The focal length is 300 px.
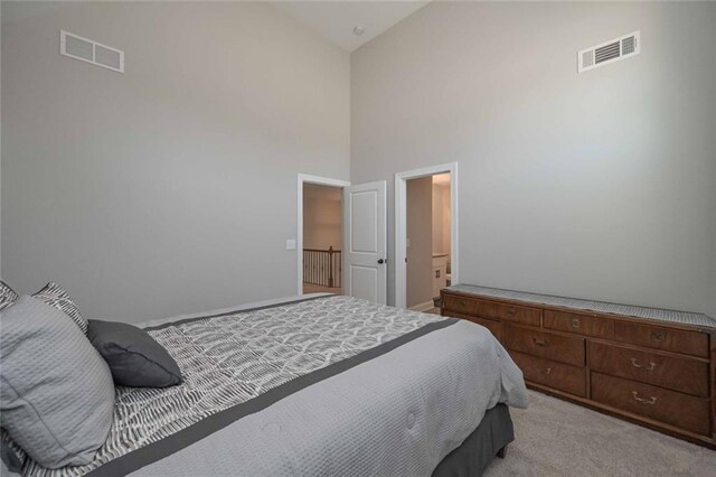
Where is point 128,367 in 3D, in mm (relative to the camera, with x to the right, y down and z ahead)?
(-806, 453, 1040)

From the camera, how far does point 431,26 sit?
11.8 ft

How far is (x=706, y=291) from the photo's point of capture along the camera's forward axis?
2068mm

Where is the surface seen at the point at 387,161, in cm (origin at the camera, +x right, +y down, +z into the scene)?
(41, -106, 410)

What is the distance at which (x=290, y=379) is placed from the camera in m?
1.15

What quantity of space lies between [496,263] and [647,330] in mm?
1281

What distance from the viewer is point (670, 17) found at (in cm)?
218

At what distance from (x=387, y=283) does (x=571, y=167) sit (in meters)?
2.44

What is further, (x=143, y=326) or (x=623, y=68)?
(x=623, y=68)

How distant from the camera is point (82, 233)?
243 centimetres

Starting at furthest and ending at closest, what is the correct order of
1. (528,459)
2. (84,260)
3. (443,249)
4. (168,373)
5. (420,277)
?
(443,249), (420,277), (84,260), (528,459), (168,373)

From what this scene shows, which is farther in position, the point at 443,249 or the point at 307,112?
the point at 443,249

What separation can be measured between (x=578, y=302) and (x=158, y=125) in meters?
4.04

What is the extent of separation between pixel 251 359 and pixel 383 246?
2803 millimetres

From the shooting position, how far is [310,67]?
4023 mm

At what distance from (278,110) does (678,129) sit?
375 cm

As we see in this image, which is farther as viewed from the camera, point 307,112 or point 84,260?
point 307,112

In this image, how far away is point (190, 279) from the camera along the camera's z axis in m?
2.99

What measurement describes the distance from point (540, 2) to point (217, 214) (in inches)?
149

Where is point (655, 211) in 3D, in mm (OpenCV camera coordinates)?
(2255, -208, 2252)

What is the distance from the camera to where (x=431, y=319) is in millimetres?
1924

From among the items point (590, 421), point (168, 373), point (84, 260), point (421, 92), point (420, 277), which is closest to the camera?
point (168, 373)

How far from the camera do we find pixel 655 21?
224cm
